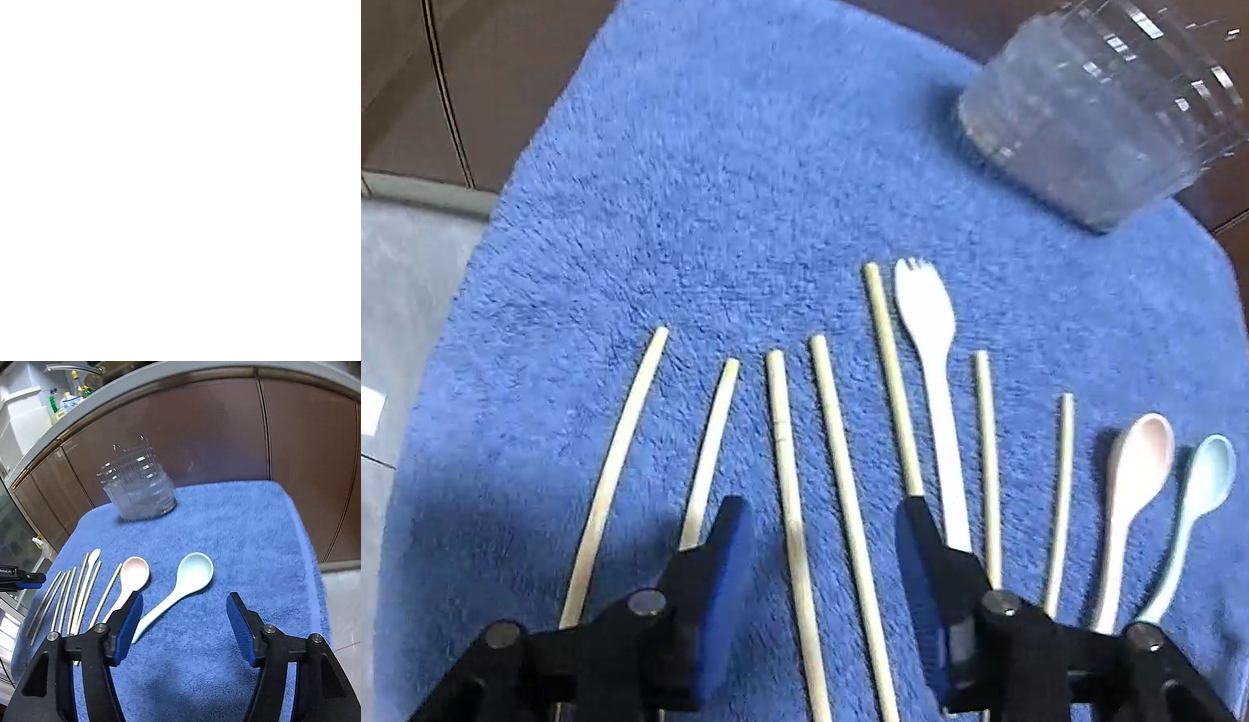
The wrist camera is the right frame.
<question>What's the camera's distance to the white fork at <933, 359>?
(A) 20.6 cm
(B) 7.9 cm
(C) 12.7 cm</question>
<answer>(A)</answer>
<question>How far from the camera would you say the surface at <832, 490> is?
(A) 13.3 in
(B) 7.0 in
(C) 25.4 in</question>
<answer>(B)</answer>
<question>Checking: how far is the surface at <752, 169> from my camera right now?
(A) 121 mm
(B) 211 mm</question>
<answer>(B)</answer>
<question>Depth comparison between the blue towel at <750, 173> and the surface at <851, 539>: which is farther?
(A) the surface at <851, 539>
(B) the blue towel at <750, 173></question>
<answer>(B)</answer>
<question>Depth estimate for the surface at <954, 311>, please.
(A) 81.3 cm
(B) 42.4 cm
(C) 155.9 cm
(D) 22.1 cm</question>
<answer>(D)</answer>
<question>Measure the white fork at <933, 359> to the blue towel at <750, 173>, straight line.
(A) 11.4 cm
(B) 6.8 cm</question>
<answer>(A)</answer>
